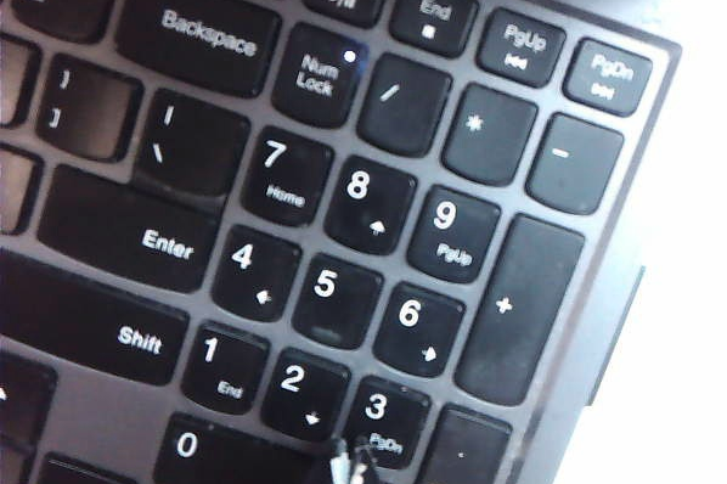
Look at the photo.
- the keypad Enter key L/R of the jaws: Right
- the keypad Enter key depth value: 10.4 cm
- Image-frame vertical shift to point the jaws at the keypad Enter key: Down
